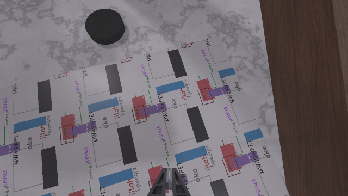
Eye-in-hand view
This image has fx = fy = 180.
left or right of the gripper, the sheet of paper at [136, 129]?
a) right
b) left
b

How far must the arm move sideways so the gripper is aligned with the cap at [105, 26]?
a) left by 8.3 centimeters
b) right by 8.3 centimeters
a

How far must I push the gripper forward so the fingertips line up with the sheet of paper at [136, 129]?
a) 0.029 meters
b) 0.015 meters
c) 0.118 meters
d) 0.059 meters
d

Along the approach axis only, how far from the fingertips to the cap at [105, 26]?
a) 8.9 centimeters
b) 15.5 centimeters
a

